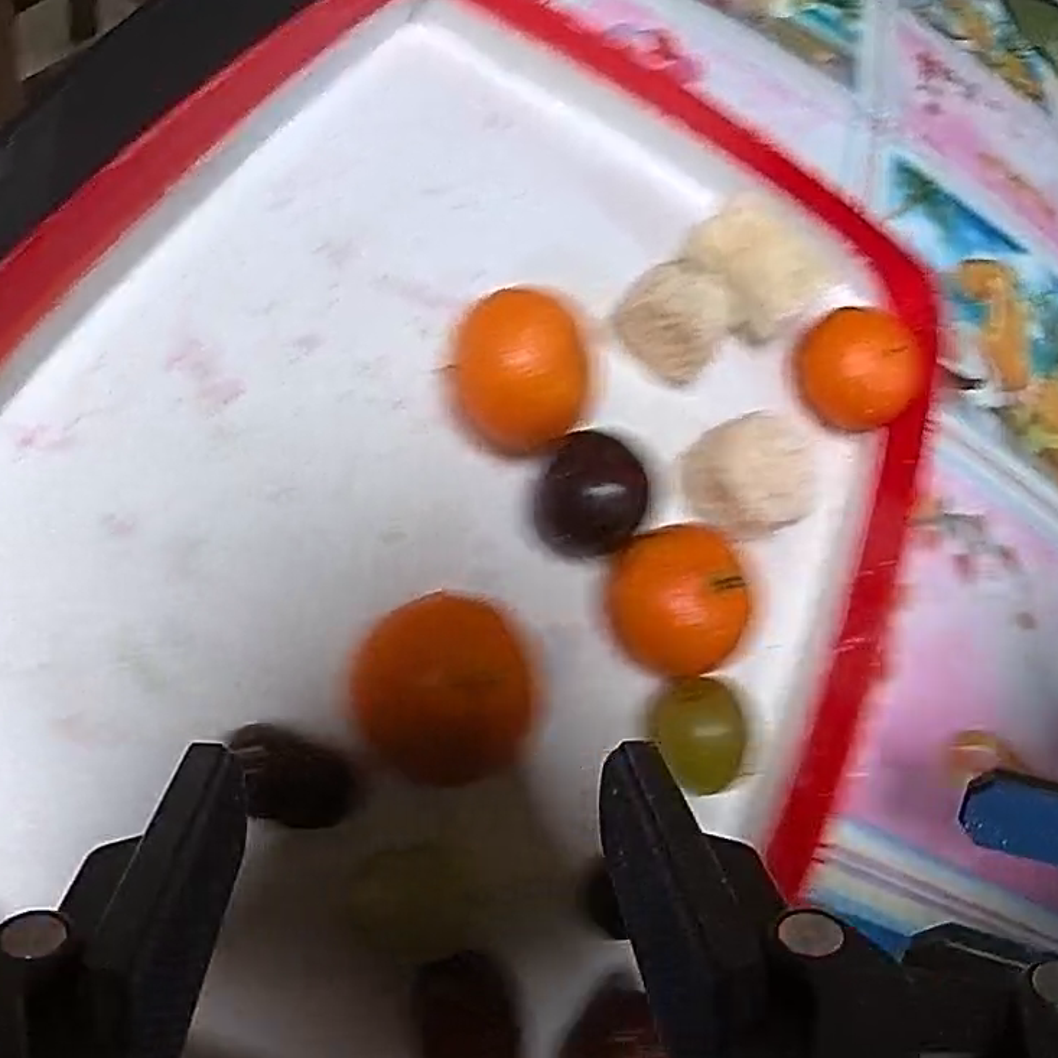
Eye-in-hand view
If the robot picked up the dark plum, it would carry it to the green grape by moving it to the left in the frame.
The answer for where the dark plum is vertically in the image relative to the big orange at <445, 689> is up.
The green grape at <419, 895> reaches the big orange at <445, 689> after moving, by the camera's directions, 5 millimeters right, 38 millimeters up and 4 millimeters forward.
